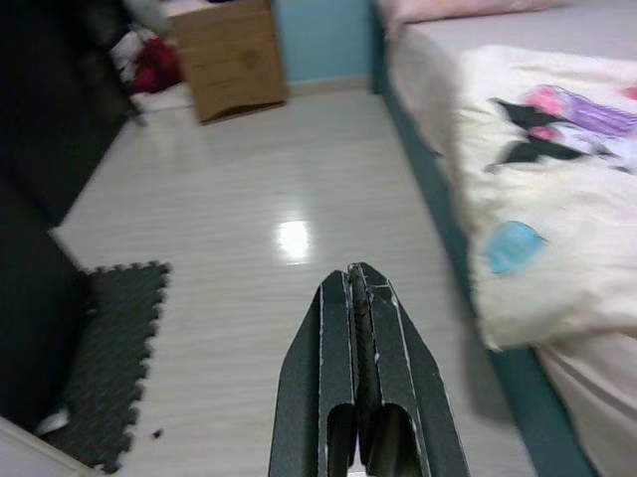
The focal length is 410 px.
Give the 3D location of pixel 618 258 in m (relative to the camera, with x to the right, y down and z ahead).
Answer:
(0.393, 0.029, 0.537)

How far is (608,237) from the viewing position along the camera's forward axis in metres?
0.55

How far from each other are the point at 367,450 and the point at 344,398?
11 millimetres

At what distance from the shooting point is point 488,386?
885 millimetres

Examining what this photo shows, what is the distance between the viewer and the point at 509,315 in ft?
2.00

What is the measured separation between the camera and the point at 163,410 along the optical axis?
912mm

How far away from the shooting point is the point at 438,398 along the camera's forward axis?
7.0 cm

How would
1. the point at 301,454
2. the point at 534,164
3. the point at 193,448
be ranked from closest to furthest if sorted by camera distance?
the point at 301,454
the point at 534,164
the point at 193,448

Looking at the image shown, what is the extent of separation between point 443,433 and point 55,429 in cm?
110.2

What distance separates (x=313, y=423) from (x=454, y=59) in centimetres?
113.4

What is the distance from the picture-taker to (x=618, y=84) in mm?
818

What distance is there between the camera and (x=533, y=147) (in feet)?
2.27

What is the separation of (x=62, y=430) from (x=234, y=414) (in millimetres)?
382

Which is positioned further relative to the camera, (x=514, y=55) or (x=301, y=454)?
(x=514, y=55)

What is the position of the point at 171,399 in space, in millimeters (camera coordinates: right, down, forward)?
(-347, 375, 929)

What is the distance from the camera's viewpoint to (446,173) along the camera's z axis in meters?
1.05

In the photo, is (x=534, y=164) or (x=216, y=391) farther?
(x=216, y=391)

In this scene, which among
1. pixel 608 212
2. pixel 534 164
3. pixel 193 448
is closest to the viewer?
pixel 608 212

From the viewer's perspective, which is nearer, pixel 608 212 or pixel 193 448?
pixel 608 212

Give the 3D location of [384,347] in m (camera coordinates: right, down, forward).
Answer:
(0.012, 0.021, 0.076)

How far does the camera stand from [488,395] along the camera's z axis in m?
0.87

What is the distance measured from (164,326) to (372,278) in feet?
3.58

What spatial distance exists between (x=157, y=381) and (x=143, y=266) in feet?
1.33
